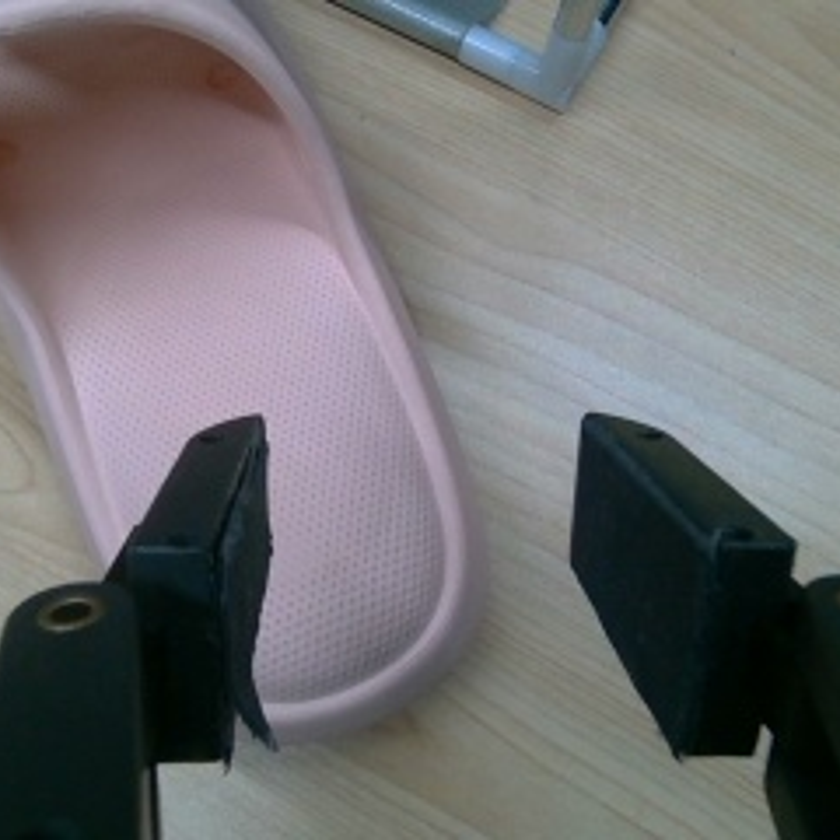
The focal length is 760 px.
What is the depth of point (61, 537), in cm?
19.4
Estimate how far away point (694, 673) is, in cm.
7.4
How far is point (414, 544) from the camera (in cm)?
16.2
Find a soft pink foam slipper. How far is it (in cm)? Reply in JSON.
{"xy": [110, 159], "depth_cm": 20.5}
